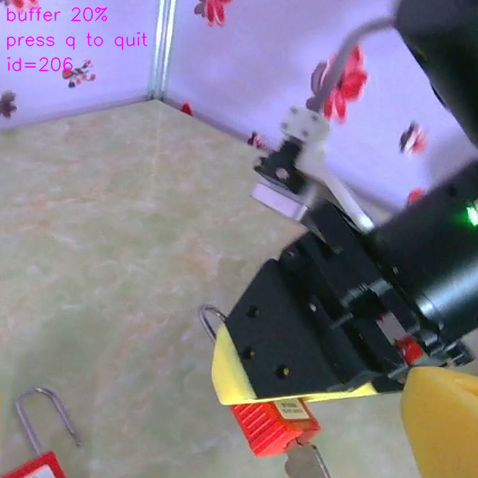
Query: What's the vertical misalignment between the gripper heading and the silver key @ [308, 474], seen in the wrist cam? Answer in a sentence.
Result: Go 11.8 centimetres down.
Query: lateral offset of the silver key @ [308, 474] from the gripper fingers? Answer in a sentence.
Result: I'd say 4.8 centimetres to the right.
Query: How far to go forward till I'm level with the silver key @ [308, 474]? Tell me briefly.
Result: Something like 4.7 centimetres.
